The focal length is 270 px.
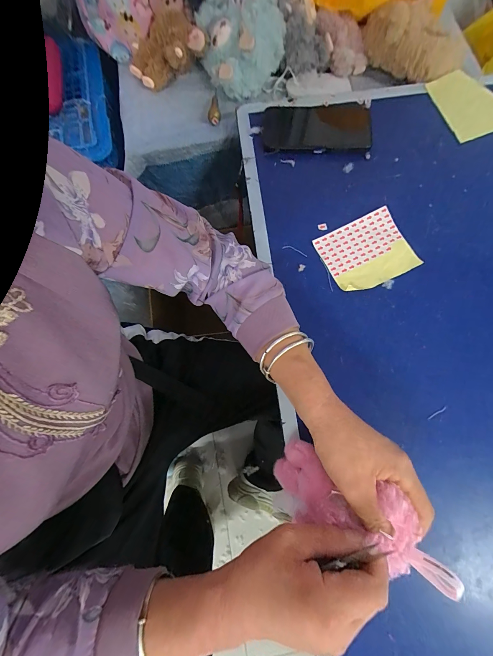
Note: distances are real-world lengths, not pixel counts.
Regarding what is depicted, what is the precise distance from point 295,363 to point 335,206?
0.886 feet

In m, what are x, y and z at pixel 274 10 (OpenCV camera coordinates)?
(0.044, -0.478, 0.421)

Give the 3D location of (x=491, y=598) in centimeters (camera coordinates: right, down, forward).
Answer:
(26.1, 28.8, 27.6)

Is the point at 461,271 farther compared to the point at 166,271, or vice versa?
the point at 461,271

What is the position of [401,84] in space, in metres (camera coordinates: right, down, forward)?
(0.259, -0.404, 0.459)

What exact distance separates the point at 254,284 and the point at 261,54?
394 mm

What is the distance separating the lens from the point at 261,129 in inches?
16.76

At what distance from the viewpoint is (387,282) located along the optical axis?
14.51 inches

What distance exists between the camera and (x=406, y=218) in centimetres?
40.0

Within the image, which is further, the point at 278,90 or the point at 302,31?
the point at 278,90

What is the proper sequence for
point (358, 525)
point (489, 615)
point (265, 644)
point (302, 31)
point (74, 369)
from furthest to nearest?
point (265, 644) → point (302, 31) → point (489, 615) → point (74, 369) → point (358, 525)

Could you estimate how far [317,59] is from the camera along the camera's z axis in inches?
18.16

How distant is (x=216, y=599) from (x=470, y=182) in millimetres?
596

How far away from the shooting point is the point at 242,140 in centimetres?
43.4

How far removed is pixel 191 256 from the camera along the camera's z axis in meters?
0.29

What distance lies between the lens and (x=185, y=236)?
0.29 metres

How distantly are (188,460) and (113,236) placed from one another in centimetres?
73.5

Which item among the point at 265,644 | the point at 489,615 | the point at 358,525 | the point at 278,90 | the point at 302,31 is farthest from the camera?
the point at 265,644

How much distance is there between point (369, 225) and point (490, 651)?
50.3 cm

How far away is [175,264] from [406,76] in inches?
20.73

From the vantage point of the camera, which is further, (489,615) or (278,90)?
(278,90)

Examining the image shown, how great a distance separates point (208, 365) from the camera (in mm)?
520

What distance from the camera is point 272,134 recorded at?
1.385 feet
